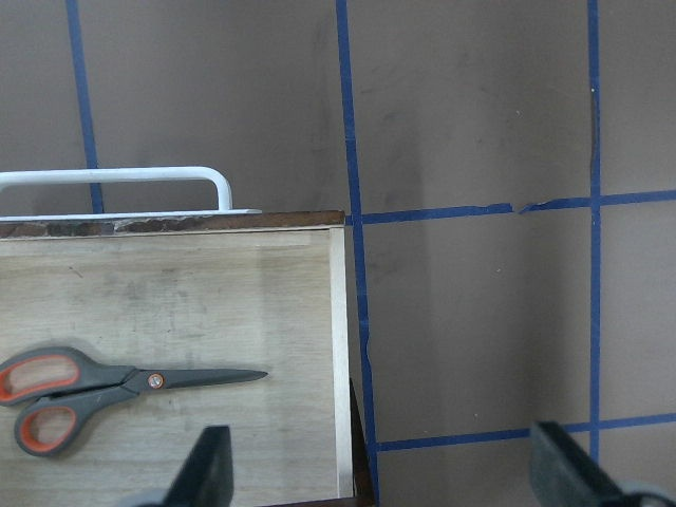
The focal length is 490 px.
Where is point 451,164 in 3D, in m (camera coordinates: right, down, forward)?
(0.105, -0.084, 0.475)

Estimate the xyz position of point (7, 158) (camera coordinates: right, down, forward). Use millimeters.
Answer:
(-315, -86, 455)

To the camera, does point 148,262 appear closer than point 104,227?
No

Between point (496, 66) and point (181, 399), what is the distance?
1.331ft

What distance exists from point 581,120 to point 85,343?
0.481 m

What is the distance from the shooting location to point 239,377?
36.5 cm

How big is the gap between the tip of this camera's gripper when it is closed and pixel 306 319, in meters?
0.214

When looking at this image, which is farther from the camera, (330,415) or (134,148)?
(134,148)

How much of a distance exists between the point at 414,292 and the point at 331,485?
0.650 ft

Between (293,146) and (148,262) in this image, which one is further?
(293,146)

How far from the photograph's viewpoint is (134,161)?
0.461 m

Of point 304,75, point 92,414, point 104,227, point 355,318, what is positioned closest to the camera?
point 104,227

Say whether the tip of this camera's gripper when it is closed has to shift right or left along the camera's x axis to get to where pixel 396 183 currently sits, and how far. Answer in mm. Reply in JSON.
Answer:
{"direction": "right", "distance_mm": 40}

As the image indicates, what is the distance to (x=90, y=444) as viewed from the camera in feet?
1.197

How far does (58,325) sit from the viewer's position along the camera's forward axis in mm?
362

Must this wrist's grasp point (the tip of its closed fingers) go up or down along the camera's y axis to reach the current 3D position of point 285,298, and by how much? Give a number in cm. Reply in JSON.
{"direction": "up", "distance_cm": 2.4}

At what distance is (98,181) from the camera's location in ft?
1.076

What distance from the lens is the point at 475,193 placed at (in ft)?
1.576

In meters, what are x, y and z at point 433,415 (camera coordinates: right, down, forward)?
(0.093, 0.172, 0.509)

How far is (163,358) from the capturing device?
1.200ft

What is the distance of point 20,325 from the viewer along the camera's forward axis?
14.21 inches

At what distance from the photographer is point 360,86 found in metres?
0.461

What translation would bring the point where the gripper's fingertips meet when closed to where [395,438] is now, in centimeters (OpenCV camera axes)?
(4.3, 13.7, 35.1)

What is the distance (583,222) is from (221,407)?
1.258 ft

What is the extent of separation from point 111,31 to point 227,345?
30.9 centimetres

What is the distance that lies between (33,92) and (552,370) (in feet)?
1.890

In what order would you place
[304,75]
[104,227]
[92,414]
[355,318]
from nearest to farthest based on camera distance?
[104,227], [92,414], [304,75], [355,318]
